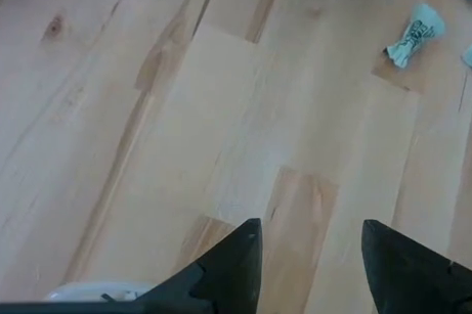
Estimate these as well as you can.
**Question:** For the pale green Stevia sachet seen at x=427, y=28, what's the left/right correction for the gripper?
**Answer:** Right by 10.1 centimeters

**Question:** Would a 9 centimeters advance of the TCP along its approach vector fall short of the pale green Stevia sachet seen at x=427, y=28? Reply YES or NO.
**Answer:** YES

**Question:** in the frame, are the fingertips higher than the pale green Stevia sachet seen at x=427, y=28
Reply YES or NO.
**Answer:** NO

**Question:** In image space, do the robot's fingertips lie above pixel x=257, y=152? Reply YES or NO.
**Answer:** NO

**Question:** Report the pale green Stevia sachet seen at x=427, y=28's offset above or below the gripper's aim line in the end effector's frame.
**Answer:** Up by 7.6 centimeters

